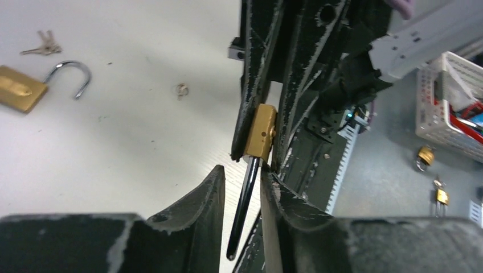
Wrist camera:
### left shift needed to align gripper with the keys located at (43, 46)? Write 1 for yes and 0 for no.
1

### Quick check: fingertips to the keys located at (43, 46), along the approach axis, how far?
That'd be 29.2 cm.

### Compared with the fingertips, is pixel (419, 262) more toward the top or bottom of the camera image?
Pixel (419, 262) is nearer the bottom of the camera image than the fingertips.

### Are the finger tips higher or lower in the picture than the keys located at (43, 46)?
In the picture, the finger tips appear lower than the keys located at (43, 46).

